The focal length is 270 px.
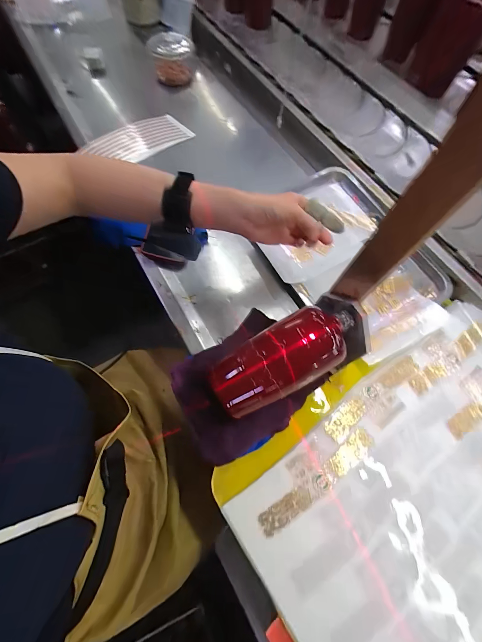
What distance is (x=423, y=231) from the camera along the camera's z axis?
22.7cm

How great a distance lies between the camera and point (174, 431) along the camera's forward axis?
1.557ft

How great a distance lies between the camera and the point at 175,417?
0.479 m

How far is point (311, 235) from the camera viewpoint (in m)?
0.391

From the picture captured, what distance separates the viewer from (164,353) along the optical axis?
556 millimetres

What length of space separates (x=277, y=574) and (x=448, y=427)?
310mm

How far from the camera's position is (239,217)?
1.205ft

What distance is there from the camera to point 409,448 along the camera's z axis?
15.08 inches

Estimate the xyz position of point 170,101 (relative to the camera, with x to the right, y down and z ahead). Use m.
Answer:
(-0.205, -0.645, 0.792)

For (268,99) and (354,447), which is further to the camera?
(268,99)

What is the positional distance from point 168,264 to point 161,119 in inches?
17.26

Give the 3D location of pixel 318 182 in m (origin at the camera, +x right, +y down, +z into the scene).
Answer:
(0.166, -0.297, 0.579)

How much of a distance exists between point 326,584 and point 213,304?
409 millimetres

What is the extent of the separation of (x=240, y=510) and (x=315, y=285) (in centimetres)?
36.5

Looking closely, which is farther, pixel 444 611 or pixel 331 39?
pixel 331 39

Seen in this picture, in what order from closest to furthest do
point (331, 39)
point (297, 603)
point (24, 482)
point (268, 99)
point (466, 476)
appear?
point (24, 482)
point (297, 603)
point (466, 476)
point (268, 99)
point (331, 39)

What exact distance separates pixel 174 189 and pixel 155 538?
18.83 inches

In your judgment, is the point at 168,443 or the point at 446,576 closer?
the point at 446,576

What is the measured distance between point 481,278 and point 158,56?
35.77 inches

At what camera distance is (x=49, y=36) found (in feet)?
2.483

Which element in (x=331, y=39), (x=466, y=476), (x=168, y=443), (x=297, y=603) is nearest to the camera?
(x=297, y=603)

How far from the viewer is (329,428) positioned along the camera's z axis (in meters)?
0.388

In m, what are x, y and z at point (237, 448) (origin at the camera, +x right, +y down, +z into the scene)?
(-0.005, 0.166, 0.353)
